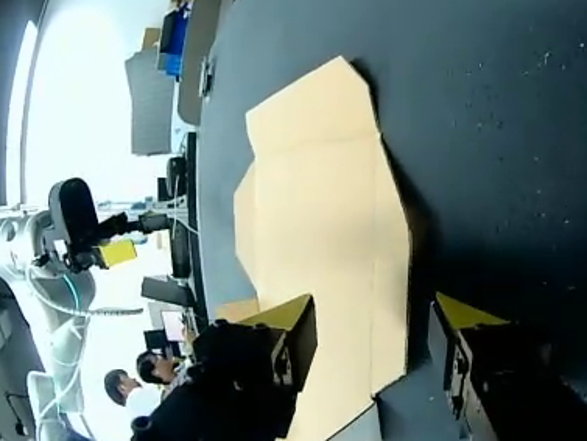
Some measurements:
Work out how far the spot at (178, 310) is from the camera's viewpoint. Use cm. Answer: 309.5 centimetres
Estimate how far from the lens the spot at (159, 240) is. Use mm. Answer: 3163 millimetres
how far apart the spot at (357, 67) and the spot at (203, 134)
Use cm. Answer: 61.6 centimetres
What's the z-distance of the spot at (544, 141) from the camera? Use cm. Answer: 6.9 centimetres
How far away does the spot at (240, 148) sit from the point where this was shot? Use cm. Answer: 37.6 centimetres
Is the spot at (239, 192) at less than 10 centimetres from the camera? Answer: No
